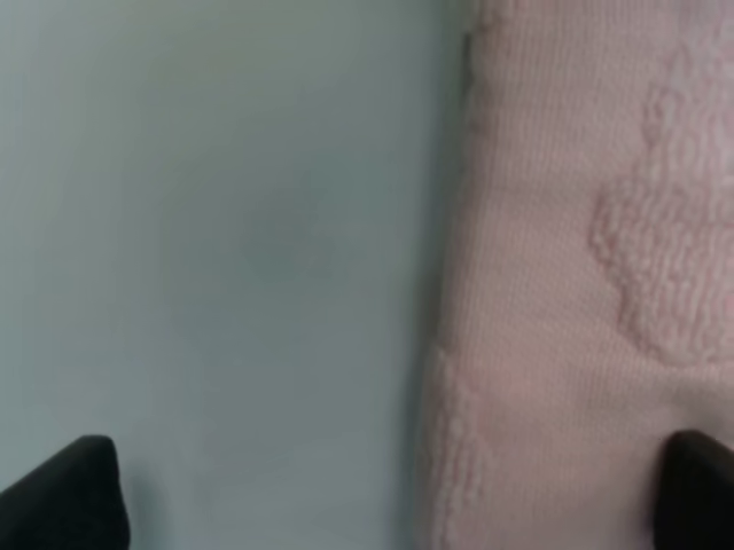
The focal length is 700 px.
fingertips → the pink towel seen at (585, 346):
4 cm
